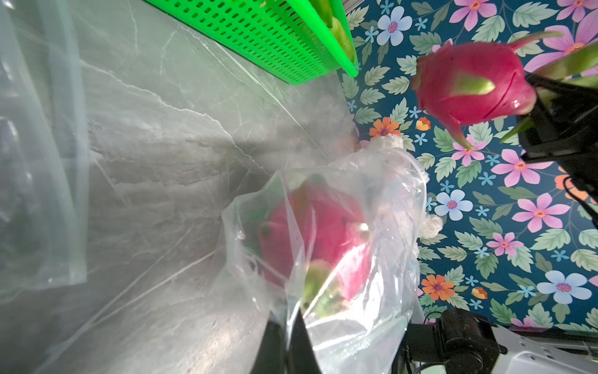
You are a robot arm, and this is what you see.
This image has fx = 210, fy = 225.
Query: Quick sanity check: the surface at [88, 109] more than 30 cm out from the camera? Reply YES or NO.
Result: NO
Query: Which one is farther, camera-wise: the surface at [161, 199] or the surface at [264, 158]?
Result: the surface at [264, 158]
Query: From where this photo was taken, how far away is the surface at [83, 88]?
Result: 11.7 cm
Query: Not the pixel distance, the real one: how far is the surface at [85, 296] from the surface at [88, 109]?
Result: 9.2 cm
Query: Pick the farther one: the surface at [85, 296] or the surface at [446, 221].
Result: the surface at [446, 221]
